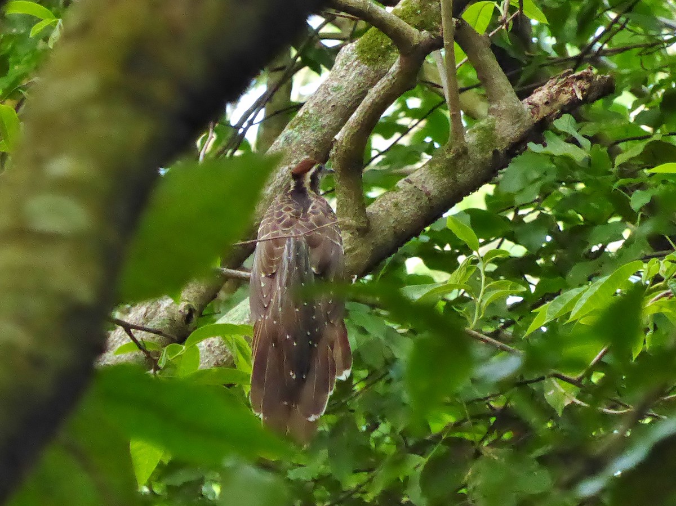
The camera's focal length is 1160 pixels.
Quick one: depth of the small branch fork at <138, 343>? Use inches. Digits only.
43.9
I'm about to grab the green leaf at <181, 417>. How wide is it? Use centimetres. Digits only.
4.3
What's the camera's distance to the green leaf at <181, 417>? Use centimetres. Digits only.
69.4
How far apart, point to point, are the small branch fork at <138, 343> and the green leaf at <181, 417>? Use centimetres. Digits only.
43.4
